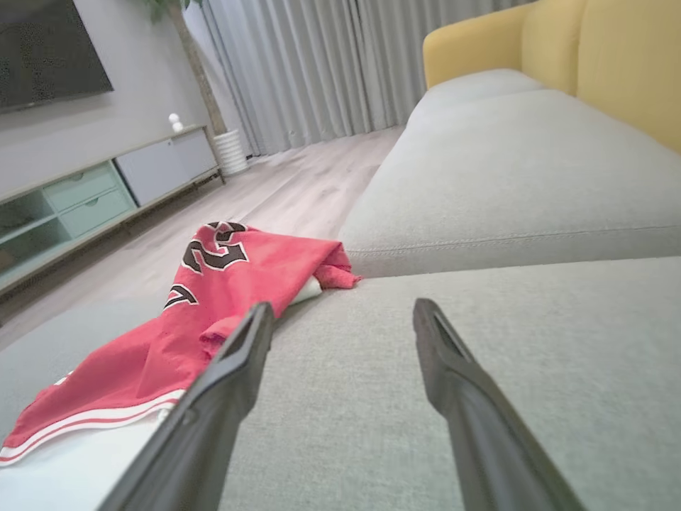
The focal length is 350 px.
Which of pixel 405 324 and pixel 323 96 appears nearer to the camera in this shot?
pixel 405 324

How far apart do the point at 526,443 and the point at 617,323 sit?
226 millimetres

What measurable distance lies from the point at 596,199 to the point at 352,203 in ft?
4.445

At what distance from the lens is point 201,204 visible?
101.67 inches

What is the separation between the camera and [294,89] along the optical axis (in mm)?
3544

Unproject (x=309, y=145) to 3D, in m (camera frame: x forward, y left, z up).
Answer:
(3.722, 0.321, 1.137)

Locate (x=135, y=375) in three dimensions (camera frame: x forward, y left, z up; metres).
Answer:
(0.281, 0.171, -0.099)

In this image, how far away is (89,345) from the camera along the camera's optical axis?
0.384 metres

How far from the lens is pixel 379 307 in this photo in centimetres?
31.5

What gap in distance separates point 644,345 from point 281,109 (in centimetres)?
386.2

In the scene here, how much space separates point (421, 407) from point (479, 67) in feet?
8.498

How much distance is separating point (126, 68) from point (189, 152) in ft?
2.501

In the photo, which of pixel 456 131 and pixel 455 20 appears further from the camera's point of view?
pixel 455 20

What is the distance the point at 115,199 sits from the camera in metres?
2.076

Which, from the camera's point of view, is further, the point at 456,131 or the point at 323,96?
the point at 323,96

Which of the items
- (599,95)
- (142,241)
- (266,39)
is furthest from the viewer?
(266,39)

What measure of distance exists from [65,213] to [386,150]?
79.61 inches

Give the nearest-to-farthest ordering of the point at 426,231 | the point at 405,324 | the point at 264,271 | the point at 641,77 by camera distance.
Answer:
the point at 405,324 < the point at 264,271 < the point at 426,231 < the point at 641,77

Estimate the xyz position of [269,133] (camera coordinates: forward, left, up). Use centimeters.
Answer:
(380.2, 74.8, 128.9)

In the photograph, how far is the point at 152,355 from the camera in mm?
268

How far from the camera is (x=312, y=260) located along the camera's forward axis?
369mm

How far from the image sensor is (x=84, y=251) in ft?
7.474

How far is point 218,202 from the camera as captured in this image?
249.8 cm
